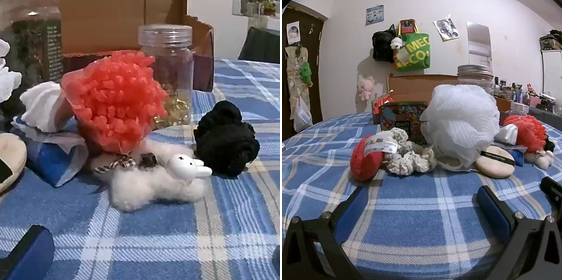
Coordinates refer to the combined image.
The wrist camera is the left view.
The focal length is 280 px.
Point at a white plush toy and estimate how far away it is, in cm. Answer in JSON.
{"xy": [160, 179], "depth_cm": 13.3}
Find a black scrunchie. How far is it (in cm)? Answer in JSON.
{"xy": [228, 138], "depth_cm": 15.1}
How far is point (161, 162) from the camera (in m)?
0.15
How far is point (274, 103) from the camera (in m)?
0.28
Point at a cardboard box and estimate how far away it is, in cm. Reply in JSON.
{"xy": [124, 11], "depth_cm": 48.2}
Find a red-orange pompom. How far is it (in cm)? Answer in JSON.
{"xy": [115, 103], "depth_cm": 13.1}
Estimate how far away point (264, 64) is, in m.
0.51
